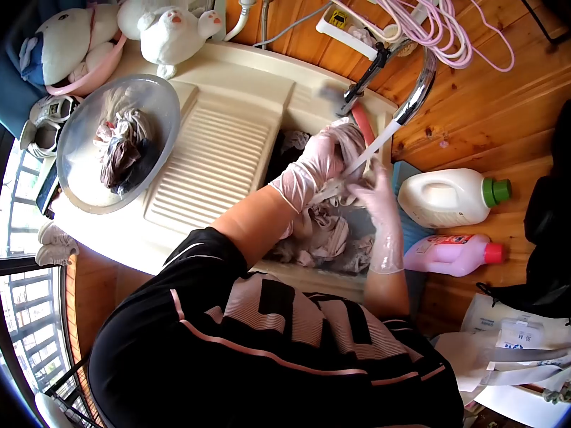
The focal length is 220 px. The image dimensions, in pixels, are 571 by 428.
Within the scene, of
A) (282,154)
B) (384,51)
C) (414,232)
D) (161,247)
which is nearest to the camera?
(384,51)

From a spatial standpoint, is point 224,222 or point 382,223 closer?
point 224,222

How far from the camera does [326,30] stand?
11.58 inches

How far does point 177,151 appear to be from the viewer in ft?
1.51

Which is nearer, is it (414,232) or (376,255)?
(376,255)

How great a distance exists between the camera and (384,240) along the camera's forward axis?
0.38 metres

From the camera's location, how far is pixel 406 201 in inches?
17.85

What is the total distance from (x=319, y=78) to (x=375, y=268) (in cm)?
50.1

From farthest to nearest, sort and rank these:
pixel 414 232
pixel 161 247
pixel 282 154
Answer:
pixel 282 154, pixel 414 232, pixel 161 247

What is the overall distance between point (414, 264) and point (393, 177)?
226 mm

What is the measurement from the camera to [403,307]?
32.4 centimetres

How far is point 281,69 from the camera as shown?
1.675ft

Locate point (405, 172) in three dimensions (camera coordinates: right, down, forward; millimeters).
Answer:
(316, -110, 512)

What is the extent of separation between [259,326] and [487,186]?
0.45 metres

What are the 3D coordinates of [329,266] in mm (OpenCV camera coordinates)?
(126, 154, 621)

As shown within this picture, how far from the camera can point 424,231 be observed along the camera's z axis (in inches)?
19.95

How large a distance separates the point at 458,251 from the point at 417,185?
16.8 centimetres

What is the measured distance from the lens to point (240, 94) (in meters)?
0.51

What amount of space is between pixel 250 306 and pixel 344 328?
0.343 feet

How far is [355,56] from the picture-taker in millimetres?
427

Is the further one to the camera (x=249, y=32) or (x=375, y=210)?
(x=249, y=32)

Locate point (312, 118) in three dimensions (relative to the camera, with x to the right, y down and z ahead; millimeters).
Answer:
(72, -257, 551)

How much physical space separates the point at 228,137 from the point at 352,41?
34.8 cm
